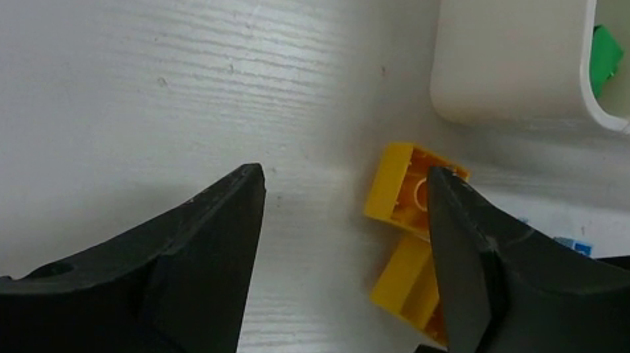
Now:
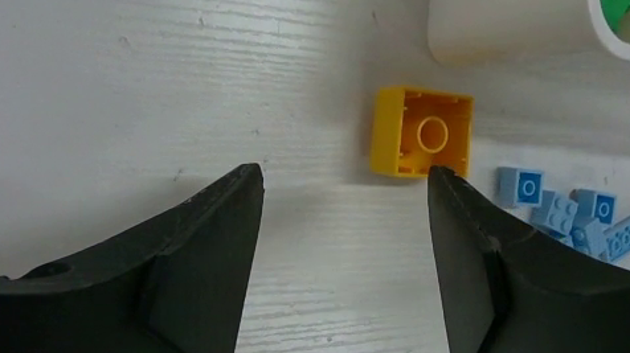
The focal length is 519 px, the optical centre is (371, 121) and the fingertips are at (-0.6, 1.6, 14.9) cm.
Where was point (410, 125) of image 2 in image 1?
[409, 181]
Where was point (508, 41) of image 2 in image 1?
[509, 105]
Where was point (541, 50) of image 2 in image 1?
[538, 116]
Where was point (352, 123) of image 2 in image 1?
[358, 170]
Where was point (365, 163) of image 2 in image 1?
[365, 209]
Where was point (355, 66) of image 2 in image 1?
[364, 116]
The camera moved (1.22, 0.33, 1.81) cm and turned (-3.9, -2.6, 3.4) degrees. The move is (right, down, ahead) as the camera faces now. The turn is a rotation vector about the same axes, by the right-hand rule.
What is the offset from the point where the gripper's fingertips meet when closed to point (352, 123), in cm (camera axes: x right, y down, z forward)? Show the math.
Match in image 1: (358, 170)
Lens distortion: small
With the camera's turn undone = (358, 170) rotated by (3.9, 2.6, -3.4) degrees = (383, 135)
Disparity in x = 383 - 352 = 31 px
Pixels from centre = 383 - 371 = 12 px
Depth = (focal length * move right - pixels from centre * move ahead) / disparity = (519 * 1.22 - 12 * 1.81) / 31 = (633.18 - 21.72) / 31 = 611.46 / 31 = 19.7 cm
Right of the camera = (x - centre x) * depth / focal length = (352 - 371) * 19.7 / 519 = -0.7 cm
Down from the camera = (y - centre y) * depth / focal length = (123 - 121) * 19.7 / 519 = 0.1 cm
Offset = (right, down, depth) - fingertips = (-0.7, 0.1, 19.7) - (-0.6, 1.6, 14.9) = (-0.1, -1.5, 4.8) cm
Between the fingers? no
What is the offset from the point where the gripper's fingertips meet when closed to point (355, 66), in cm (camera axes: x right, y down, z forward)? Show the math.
Match in image 1: (364, 116)
Lens distortion: small
With the camera's turn undone = (364, 116) rotated by (3.9, 2.6, -3.4) degrees = (386, 80)
Disparity in x = 386 - 355 = 31 px
Pixels from centre = 386 - 371 = 15 px
Depth = (focal length * move right - pixels from centre * move ahead) / disparity = (519 * 1.22 - 15 * 1.81) / 31 = (633.18 - 27.15) / 31 = 606.03 / 31 = 19.5 cm
Right of the camera = (x - centre x) * depth / focal length = (355 - 371) * 19.5 / 519 = -0.6 cm
Down from the camera = (y - centre y) * depth / focal length = (66 - 121) * 19.5 / 519 = -2.1 cm
Offset = (right, down, depth) - fingertips = (-0.6, -2.1, 19.5) - (-0.6, 1.6, 14.9) = (0.0, -3.7, 4.6) cm
Between the fingers? no
